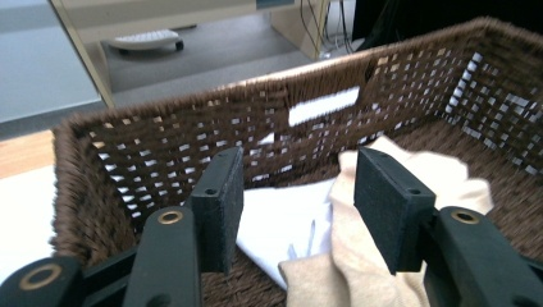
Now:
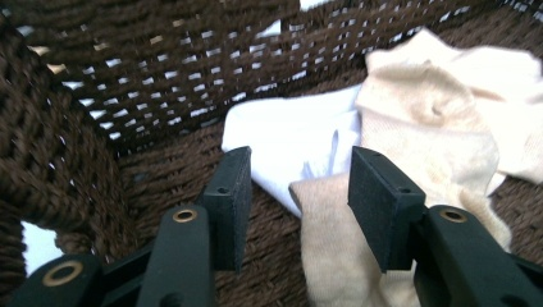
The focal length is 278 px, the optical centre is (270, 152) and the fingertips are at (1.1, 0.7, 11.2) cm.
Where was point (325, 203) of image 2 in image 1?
[304, 278]
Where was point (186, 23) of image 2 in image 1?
[207, 137]
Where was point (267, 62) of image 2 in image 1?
[262, 161]
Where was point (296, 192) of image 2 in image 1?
[283, 269]
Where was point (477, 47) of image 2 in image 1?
[422, 152]
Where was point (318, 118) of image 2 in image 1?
[300, 206]
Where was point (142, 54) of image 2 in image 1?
[172, 157]
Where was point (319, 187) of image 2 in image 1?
[300, 266]
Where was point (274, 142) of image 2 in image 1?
[266, 225]
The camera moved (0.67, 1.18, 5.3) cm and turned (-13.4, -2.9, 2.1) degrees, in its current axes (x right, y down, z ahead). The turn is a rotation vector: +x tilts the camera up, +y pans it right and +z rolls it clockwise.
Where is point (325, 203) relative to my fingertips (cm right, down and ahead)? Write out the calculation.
In image 1: (304, 278)
Lens distortion: small
Corrected for the turn = (304, 278) rotated by (13.4, 2.9, -2.1) degrees = (319, 205)
Shift in x = 319 - 325 = -6 px, too small to triangulate
Estimated depth: about 11.7 cm
Right of the camera = (x - centre x) * depth / focal length = (325 - 270) * 11.7 / 278 = 2.3 cm
Down from the camera = (y - centre y) * depth / focal length = (203 - 152) * 11.7 / 278 = 2.1 cm
From the fingertips = (right, down, depth) - fingertips = (2.3, 2.1, 11.7) - (1.1, 0.7, 11.2) = (1.2, 1.4, 0.5) cm
Between the fingers? maybe
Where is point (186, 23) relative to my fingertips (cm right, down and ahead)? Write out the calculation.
In image 1: (207, 137)
Lens distortion: small
Corrected for the turn = (207, 137) rotated by (13.4, 2.9, -2.1) degrees = (218, 72)
Shift in y = 72 - 23 = 49 px
Pixels from centre = 72 - 152 = -80 px
Depth = (focal length * move down - pixels from centre * move ahead) / shift = (278 * 1.18 - (-80) * 5.3) / 49 = (328.04 - (-424)) / 49 = 752.04 / 49 = 15.3 cm
Right of the camera = (x - centre x) * depth / focal length = (186 - 270) * 15.3 / 278 = -4.6 cm
Down from the camera = (y - centre y) * depth / focal length = (23 - 152) * 15.3 / 278 = -7.1 cm
From the fingertips = (right, down, depth) - fingertips = (-4.6, -7.1, 15.3) - (1.1, 0.7, 11.2) = (-5.7, -7.8, 4.1) cm
Between the fingers? no
